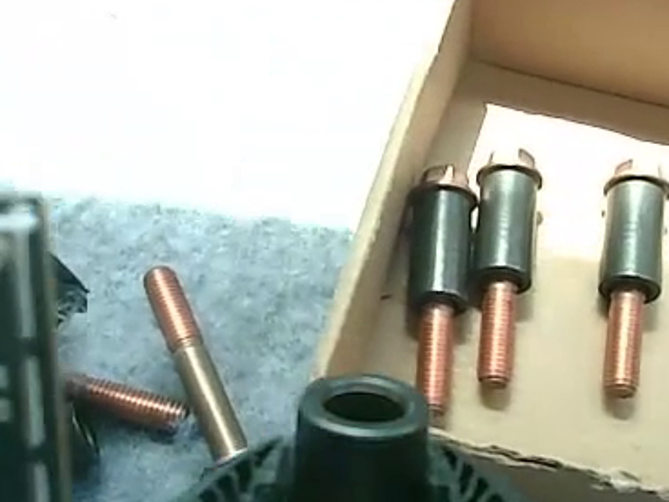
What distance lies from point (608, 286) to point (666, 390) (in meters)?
0.034

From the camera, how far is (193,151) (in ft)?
0.903

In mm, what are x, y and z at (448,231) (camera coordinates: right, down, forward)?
(33, -6, 237)

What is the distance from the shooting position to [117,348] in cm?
23.9

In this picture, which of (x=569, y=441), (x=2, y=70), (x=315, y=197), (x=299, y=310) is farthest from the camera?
(x=2, y=70)

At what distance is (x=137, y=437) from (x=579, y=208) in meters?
0.152

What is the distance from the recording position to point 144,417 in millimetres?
223

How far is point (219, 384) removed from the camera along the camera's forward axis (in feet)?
0.740

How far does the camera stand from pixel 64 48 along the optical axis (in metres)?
0.298

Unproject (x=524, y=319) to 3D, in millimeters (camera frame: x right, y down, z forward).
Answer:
(57, 20, 242)

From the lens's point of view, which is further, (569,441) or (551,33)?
(551,33)

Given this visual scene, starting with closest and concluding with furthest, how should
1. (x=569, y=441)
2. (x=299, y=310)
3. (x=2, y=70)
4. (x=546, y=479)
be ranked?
(x=546, y=479)
(x=569, y=441)
(x=299, y=310)
(x=2, y=70)

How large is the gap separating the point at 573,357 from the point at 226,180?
12.2cm

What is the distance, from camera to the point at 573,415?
8.91 inches

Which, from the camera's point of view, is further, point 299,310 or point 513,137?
point 513,137

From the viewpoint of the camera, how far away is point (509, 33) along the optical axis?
27.8 cm

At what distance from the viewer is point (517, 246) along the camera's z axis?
236 mm

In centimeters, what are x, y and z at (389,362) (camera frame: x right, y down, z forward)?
(1.6, 3.2, 23.5)

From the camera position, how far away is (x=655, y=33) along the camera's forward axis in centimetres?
26.0

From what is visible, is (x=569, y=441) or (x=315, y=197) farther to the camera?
(x=315, y=197)

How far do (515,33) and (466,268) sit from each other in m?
0.091

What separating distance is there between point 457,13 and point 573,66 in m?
0.056

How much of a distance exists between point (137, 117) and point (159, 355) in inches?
3.45
